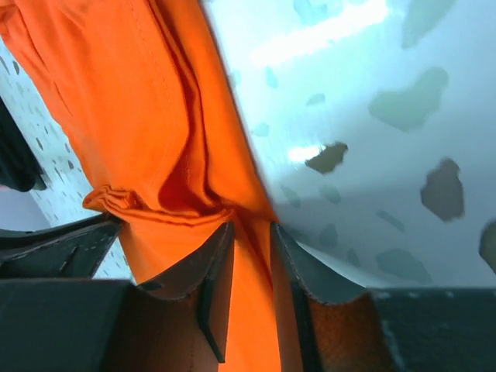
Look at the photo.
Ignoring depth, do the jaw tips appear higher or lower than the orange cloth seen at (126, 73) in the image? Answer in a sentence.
In the image, the jaw tips appear lower than the orange cloth seen at (126, 73).
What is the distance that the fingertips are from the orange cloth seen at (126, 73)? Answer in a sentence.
The separation between the fingertips and the orange cloth measures 10 cm.
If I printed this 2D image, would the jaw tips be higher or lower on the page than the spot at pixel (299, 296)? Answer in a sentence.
In the 2D image, the jaw tips appear higher than the spot at pixel (299, 296).
